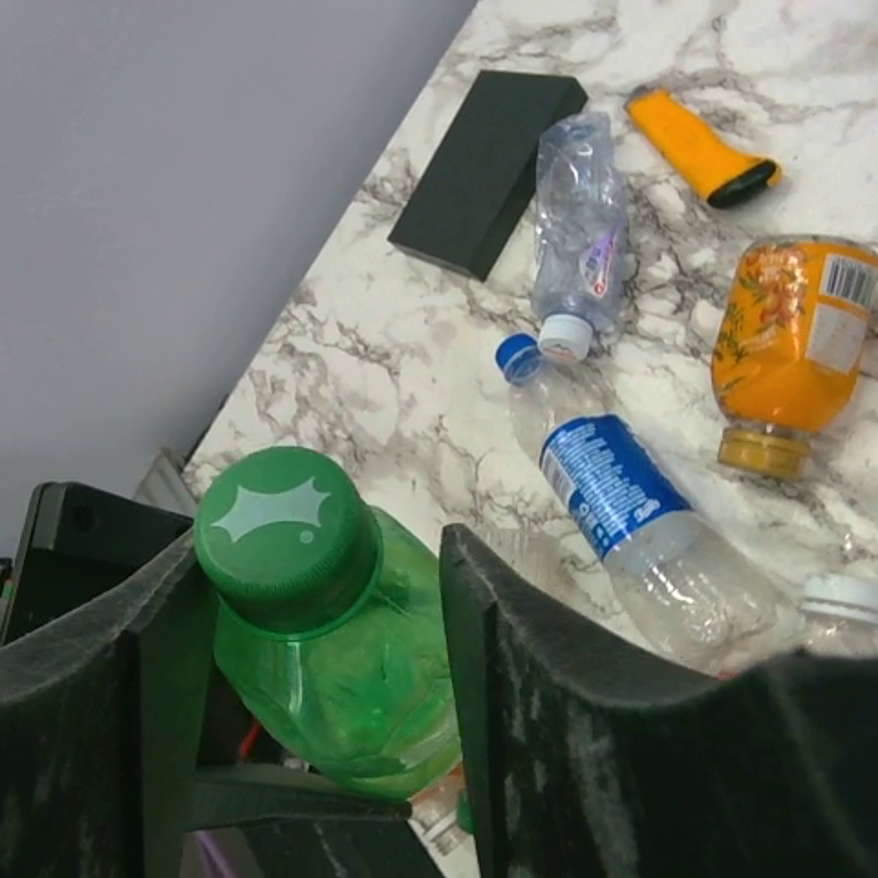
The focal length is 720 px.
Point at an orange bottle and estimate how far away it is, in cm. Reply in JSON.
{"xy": [787, 352], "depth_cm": 33.8}
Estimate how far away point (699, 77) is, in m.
0.478
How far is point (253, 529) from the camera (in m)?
0.122
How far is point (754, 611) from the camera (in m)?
0.360
